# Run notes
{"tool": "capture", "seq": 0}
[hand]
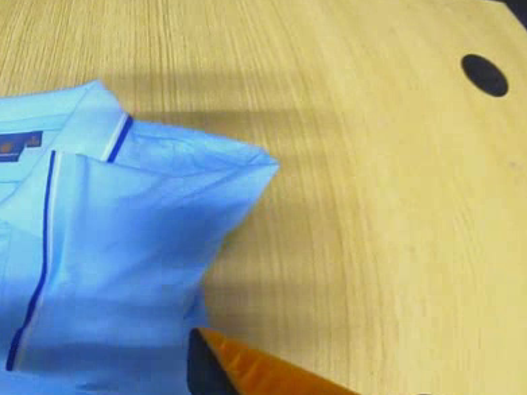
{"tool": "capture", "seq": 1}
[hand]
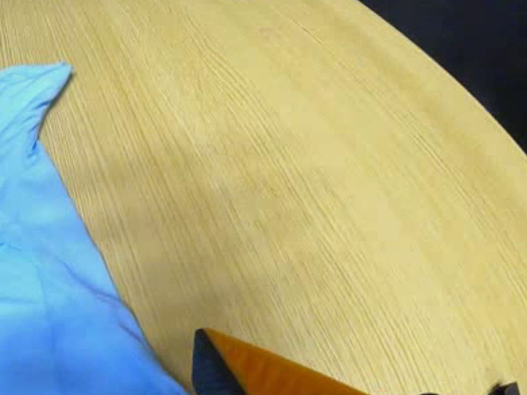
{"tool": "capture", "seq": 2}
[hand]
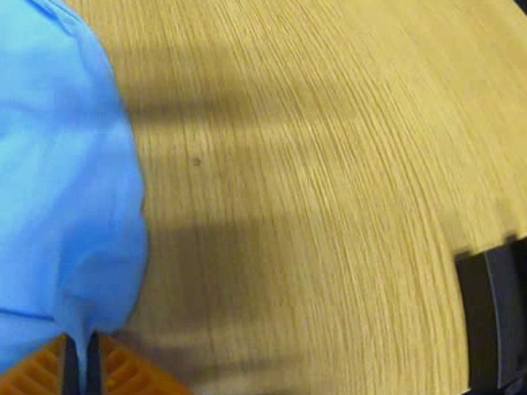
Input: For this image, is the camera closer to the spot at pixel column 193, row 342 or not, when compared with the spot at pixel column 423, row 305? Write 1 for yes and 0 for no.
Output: 1
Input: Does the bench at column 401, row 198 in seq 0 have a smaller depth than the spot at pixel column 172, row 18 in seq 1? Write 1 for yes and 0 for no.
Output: 1
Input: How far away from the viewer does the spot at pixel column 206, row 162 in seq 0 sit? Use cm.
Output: 25.3 cm.
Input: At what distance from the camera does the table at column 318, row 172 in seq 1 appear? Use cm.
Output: 33.7 cm.
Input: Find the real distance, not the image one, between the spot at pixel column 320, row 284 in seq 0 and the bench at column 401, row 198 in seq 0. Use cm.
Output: 8.8 cm.
